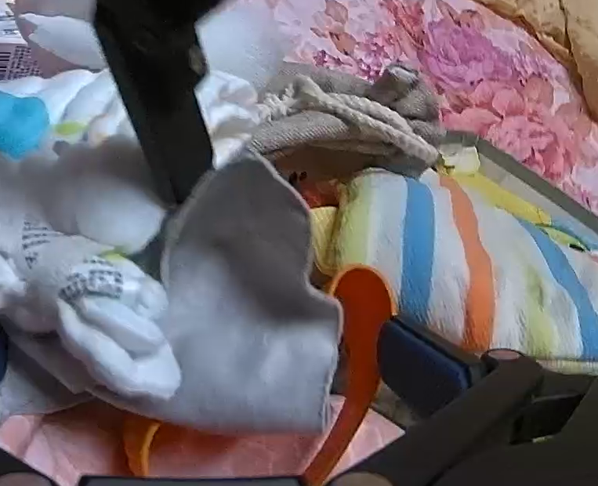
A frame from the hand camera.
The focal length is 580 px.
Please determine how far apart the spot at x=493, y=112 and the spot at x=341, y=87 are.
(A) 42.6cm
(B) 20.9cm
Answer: (A) 42.6cm
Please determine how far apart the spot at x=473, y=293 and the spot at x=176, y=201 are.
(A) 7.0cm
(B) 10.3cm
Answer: (B) 10.3cm
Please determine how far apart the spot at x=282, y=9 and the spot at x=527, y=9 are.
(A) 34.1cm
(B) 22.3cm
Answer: (A) 34.1cm
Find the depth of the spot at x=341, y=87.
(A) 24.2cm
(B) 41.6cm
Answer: (A) 24.2cm
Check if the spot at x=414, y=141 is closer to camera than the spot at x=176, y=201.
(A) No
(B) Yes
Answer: (A) No
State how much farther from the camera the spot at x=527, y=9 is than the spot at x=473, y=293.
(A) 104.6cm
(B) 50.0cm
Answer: (B) 50.0cm
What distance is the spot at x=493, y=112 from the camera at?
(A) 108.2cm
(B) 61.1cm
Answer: (B) 61.1cm
